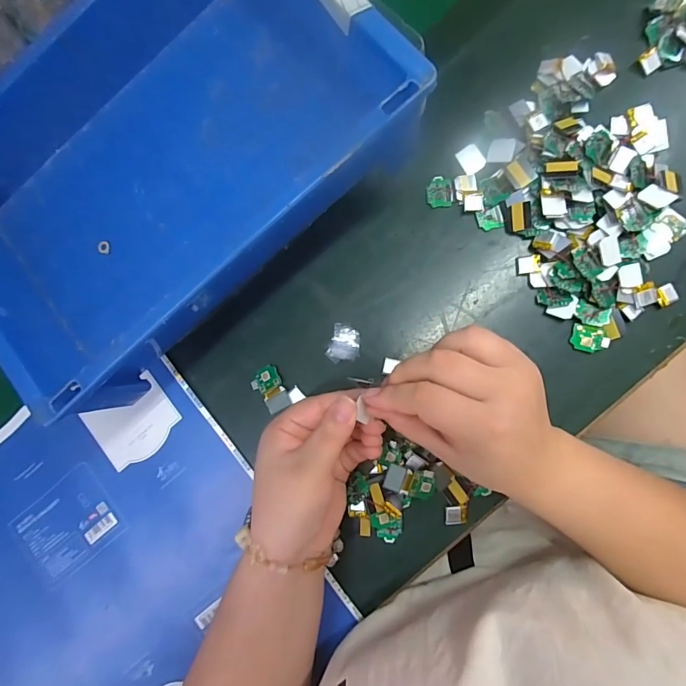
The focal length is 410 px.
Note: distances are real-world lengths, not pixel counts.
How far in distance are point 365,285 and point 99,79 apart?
0.834 ft

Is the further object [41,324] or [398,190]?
[398,190]

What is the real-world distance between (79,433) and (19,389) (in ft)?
0.463

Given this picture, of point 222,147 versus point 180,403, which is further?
point 180,403

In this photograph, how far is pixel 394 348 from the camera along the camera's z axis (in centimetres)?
33.7

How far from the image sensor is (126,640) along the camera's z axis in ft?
1.158

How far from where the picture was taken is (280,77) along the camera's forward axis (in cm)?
29.4

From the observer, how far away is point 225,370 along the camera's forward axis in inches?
13.94

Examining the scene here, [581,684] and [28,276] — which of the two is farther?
[28,276]

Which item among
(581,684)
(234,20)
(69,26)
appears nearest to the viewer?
(581,684)

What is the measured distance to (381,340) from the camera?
0.340 m

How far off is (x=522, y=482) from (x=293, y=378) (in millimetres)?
189

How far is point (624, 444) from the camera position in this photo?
15.32 inches

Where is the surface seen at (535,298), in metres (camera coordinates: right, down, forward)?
(0.154, -0.035, 0.325)

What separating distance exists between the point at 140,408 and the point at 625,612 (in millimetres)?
372

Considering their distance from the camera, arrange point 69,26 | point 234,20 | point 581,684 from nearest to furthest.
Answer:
point 581,684 < point 69,26 < point 234,20

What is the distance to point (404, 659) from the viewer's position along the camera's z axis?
0.785 feet

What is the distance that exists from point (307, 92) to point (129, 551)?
15.81 inches

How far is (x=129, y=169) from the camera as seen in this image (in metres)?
0.305

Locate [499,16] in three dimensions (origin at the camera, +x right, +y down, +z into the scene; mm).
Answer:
(134, -280, 349)

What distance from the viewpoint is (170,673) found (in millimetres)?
346

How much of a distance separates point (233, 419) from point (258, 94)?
25.6cm

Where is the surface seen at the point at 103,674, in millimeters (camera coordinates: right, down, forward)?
(-207, 286, 352)
